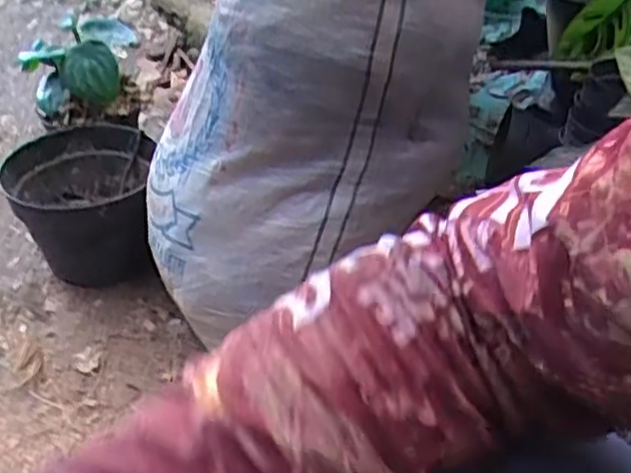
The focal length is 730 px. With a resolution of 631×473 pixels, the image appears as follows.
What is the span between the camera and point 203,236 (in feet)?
2.686

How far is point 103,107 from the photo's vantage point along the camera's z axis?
1.164 m

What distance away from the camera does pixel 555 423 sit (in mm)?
334

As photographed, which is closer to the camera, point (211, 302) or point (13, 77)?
point (211, 302)

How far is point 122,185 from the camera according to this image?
111.8 cm

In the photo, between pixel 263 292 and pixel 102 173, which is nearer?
pixel 263 292

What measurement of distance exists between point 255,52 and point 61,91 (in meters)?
0.510

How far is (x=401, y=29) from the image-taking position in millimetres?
739

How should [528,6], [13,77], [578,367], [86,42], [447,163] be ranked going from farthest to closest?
[13,77] → [528,6] → [86,42] → [447,163] → [578,367]

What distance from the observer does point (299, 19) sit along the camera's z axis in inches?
29.55

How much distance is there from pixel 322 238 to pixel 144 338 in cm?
32.3

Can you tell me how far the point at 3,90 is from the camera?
146.9 cm

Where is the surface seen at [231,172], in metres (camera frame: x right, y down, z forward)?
(-0.091, -0.070, 0.794)

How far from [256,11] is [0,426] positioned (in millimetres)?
566

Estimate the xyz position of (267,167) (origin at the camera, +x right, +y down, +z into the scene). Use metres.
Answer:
(-0.052, -0.075, 0.794)

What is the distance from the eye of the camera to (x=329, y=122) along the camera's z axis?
80.1cm

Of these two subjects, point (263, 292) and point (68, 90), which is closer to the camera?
point (263, 292)

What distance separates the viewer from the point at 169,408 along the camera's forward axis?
11.78 inches

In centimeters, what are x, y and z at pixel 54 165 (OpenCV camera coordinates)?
(-38.3, -10.5, 109.1)

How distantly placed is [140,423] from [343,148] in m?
0.549

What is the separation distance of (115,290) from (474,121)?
594 mm

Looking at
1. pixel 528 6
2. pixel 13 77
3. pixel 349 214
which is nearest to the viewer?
pixel 349 214

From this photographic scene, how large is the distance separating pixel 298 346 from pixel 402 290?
5.2 centimetres
